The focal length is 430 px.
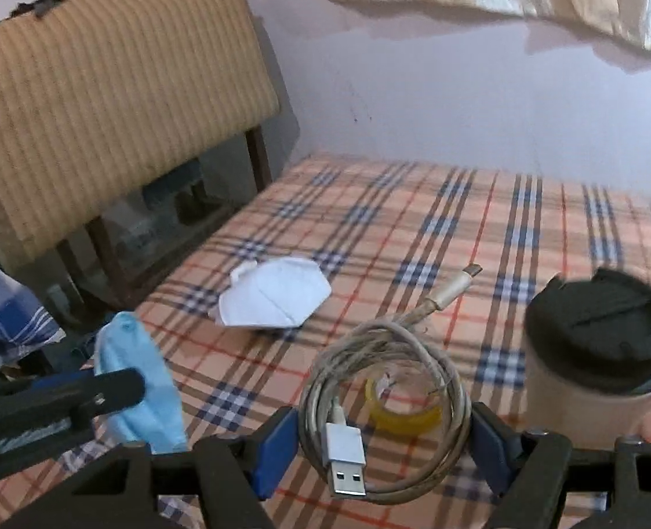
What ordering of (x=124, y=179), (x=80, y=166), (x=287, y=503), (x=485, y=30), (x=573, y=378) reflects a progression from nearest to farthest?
(x=573, y=378), (x=287, y=503), (x=80, y=166), (x=124, y=179), (x=485, y=30)

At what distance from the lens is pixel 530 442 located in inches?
3.36

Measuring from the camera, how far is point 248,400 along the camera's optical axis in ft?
1.06

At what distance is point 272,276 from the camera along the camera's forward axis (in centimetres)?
37.6

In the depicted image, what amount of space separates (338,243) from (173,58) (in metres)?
0.62

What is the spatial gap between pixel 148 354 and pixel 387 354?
0.425 feet

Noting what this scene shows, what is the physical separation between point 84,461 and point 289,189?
457 mm

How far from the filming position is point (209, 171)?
1.42m

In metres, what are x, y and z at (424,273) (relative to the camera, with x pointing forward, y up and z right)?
(0.416, -0.008, 0.096)

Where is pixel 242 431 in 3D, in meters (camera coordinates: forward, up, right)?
(0.300, -0.122, -0.064)

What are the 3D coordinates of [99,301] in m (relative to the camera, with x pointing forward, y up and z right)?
(1.082, -0.084, -0.629)

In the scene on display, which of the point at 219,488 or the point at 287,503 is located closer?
the point at 219,488

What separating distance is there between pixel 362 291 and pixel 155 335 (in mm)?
205

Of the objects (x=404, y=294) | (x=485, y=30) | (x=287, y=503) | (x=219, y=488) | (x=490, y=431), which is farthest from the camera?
(x=485, y=30)

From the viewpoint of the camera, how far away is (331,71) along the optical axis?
3.552 feet

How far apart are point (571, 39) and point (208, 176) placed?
1.17 metres

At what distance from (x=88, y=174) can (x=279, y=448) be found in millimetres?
768

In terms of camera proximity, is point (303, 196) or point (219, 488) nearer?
point (219, 488)

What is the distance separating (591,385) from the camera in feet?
0.51

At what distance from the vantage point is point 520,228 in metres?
0.46

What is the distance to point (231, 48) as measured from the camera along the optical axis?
0.90 m

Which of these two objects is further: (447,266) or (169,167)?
(169,167)

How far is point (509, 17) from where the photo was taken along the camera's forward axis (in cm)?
80.0
